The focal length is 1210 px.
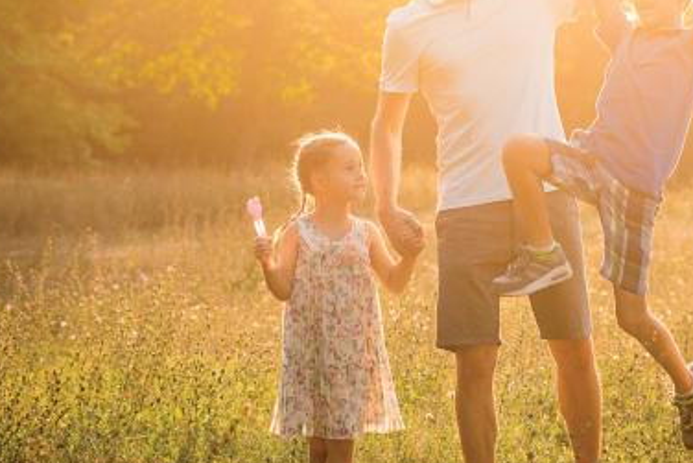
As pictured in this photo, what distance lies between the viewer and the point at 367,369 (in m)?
5.00

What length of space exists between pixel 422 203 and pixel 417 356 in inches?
415

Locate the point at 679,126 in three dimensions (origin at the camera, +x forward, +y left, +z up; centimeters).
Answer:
(451, -126, 40)

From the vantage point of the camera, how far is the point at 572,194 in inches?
181

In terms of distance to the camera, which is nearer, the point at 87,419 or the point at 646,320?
the point at 646,320

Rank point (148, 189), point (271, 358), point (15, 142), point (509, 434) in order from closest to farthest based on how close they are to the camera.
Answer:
point (509, 434) < point (271, 358) < point (148, 189) < point (15, 142)

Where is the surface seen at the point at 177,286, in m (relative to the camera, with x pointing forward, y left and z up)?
(10.46, 1.41, -0.46)

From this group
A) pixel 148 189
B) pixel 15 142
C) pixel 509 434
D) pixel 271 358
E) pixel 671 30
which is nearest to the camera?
pixel 671 30

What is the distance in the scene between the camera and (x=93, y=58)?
89.1 ft

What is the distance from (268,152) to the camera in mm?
30354

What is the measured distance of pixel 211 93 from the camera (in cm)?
2570

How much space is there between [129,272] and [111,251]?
62.2 inches

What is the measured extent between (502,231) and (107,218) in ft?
38.1

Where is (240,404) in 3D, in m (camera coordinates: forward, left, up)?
(6.75, 0.57, -0.94)

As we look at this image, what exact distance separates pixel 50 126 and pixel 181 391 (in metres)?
24.3

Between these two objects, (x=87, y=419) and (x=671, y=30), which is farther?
(x=87, y=419)

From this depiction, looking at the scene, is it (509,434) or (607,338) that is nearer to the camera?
(509,434)

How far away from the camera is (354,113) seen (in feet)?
115

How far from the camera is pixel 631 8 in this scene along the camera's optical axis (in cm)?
460

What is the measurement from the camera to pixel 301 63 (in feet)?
82.7

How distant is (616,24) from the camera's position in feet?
14.9

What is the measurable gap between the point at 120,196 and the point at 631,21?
13.0 metres

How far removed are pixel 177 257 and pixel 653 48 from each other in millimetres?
8029
